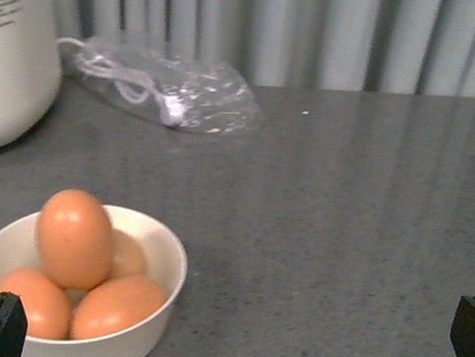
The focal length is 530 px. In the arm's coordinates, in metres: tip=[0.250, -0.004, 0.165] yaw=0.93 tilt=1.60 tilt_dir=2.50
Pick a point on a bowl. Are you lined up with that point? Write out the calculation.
Bowl: pixel (107, 349)
Where the gripper would land if lowered straight down: below the picture
Gap right in the picture ~ -0.047 m
Gap up in the picture ~ 0.116 m
Picture right, in the arm's axes = (cos(yaw), sin(yaw)) = (cos(0.93), sin(0.93)) = (0.598, 0.802)
Picture up, in the arm's axes = (-sin(yaw), cos(yaw)) = (-0.802, 0.598)
Move = gap right * picture right + gap up * picture up = -0.047 * (0.598, 0.802) + 0.116 * (-0.802, 0.598) = (-0.121, 0.032) m
New position = tip + move = (0.250, -0.004) + (-0.121, 0.032) = (0.129, 0.028) m
Distance to move = sqrt((-0.121)**2 + 0.032**2) = 0.125 m
Lined up (within 0.02 m)? 0.125 >= 0.02, so no
